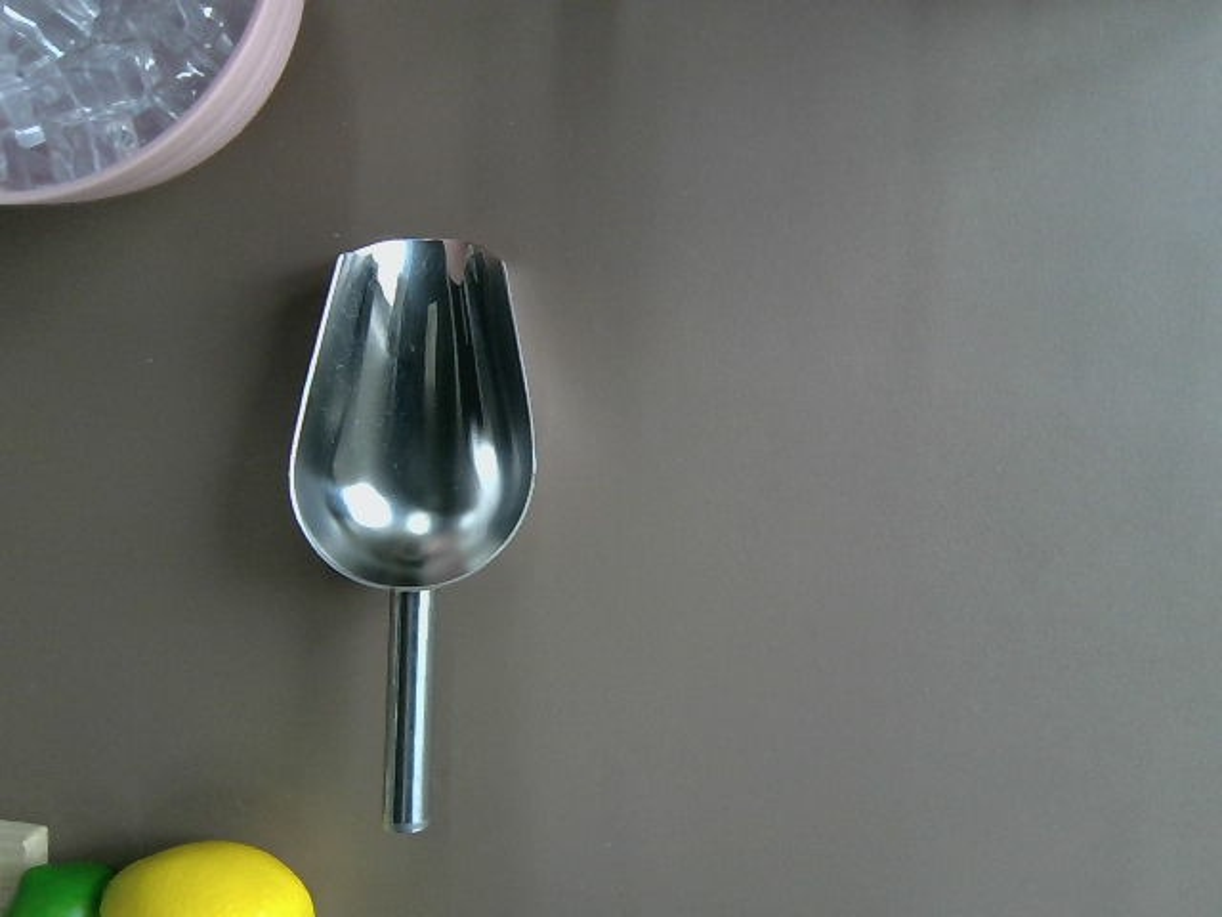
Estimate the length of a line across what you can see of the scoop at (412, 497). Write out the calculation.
Real size ~ 24.0 cm
Edge pixels: (412, 239), (412, 831)
Apparent size = 831 - 239 = 592 px
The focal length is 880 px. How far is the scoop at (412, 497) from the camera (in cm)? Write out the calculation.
Depth = focal length * real size / apparent size = 880 * 24.0 / 592 = 35.7 cm
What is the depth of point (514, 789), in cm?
40.1
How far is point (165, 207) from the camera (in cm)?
38.4
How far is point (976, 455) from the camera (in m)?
0.387
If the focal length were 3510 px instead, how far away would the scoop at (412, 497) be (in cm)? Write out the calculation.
Depth = focal length * real size / apparent size = 3510 * 24.0 / 592 = 142.3 cm
